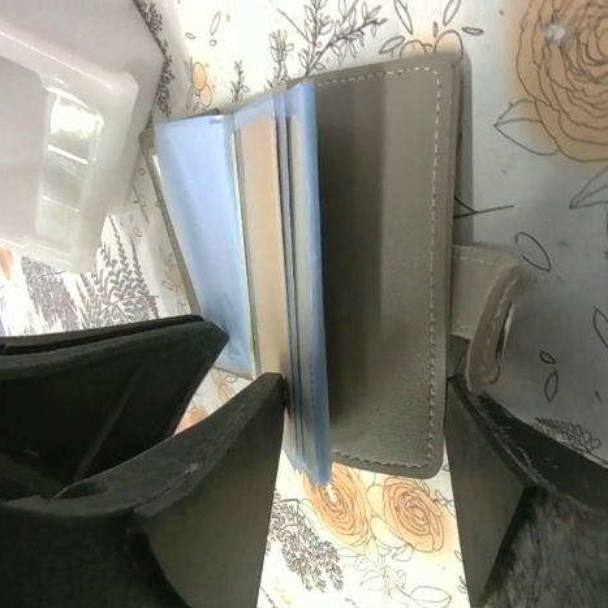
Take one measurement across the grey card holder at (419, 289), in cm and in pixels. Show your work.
Actual size ≈ 10.6 cm
Edges: (406, 59), (431, 475)
Apparent size = √((431 - 406)² + (475 - 59)²) = 417 px
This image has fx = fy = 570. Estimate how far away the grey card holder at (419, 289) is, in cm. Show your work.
Distance from the camera = focal length × actual size / apparent size = 570 × 10.6 / 417 = 14.5 cm
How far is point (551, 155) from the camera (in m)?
0.116
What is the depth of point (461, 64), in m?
0.126
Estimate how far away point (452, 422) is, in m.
0.136
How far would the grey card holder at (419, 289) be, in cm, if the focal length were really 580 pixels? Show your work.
Distance from the camera = focal length × actual size / apparent size = 580 × 10.6 / 417 = 14.7 cm
